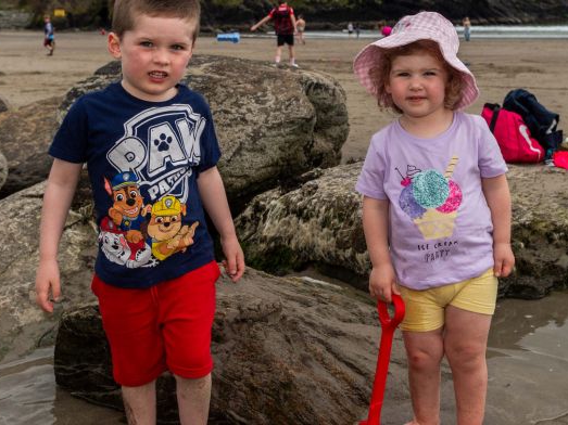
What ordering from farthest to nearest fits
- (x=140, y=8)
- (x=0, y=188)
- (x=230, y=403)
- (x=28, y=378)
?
(x=0, y=188) → (x=28, y=378) → (x=230, y=403) → (x=140, y=8)

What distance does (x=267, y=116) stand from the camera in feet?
16.1

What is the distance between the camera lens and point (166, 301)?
2317mm

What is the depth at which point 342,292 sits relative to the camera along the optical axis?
397 centimetres

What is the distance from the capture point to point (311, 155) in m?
5.48

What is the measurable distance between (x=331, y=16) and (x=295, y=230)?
53.6 m

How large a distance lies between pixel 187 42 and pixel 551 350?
2.11m

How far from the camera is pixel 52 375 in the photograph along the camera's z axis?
335cm

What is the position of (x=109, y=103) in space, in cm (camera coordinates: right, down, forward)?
(-51, -32, 227)

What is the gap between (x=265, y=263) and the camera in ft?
14.9

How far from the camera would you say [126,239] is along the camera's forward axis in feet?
7.50

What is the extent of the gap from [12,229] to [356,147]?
12.4 feet

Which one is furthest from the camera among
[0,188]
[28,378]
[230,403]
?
[0,188]

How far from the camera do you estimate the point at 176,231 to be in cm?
232

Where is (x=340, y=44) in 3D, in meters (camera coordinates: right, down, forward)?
(2.12, -6.28, 29.04)

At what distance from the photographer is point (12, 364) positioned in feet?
11.5

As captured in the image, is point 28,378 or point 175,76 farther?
point 28,378

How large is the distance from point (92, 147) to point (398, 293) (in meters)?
1.03

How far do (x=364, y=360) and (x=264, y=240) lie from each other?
1651 mm

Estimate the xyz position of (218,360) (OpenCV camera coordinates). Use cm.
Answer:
(-24, 54, 282)

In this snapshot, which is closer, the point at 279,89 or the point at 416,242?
the point at 416,242

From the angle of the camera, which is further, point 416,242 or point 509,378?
point 509,378

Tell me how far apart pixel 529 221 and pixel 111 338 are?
8.08 feet
